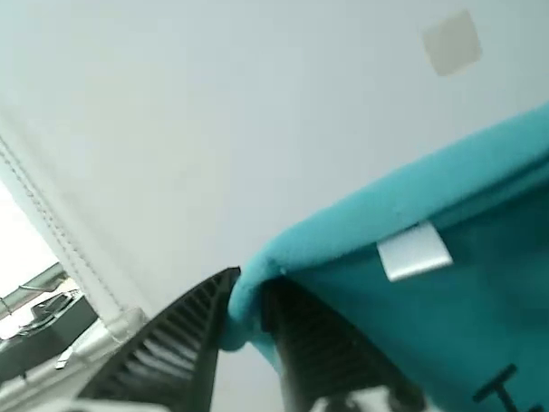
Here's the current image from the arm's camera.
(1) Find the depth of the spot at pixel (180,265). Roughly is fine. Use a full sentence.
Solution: Seen from the camera, the spot at pixel (180,265) lies at a depth of 50 cm.
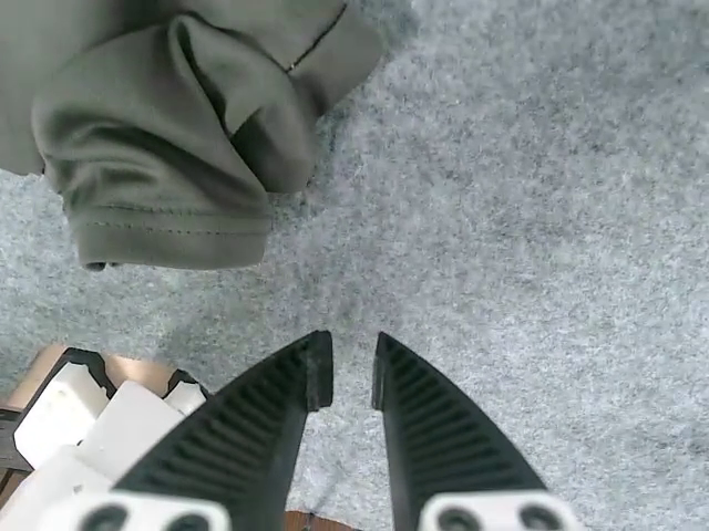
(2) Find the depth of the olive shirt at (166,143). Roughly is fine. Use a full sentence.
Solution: Seen from the camera, the olive shirt at (166,143) lies at a depth of 15 cm.
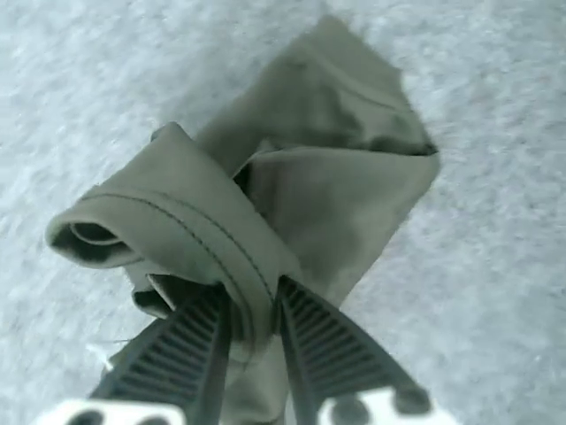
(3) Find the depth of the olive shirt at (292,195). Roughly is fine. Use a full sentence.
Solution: Seen from the camera, the olive shirt at (292,195) lies at a depth of 21 cm.
